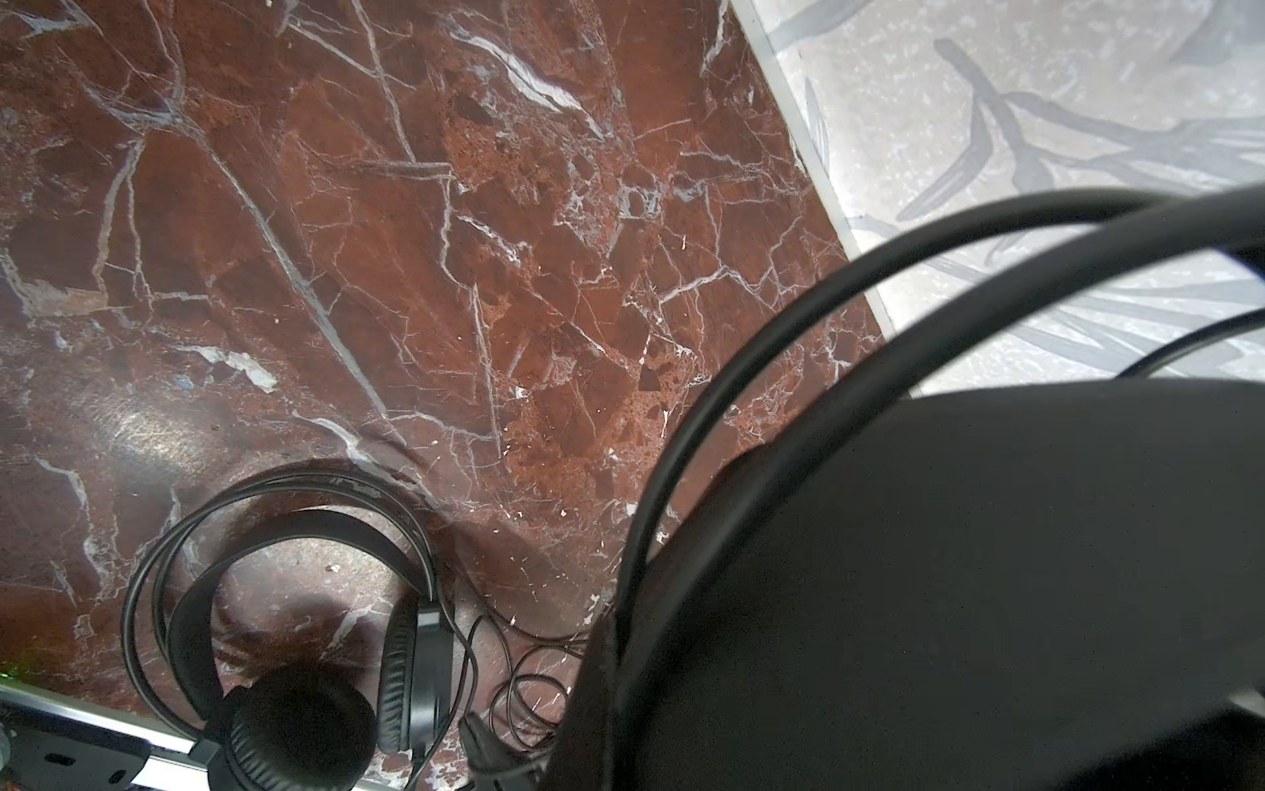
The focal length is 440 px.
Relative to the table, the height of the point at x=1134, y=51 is 23 cm.
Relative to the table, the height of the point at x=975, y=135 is 13 cm.
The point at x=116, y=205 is 0 cm above the table.
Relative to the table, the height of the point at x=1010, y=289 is 35 cm.
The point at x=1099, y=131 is 21 cm above the table.
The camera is 38 cm above the table.
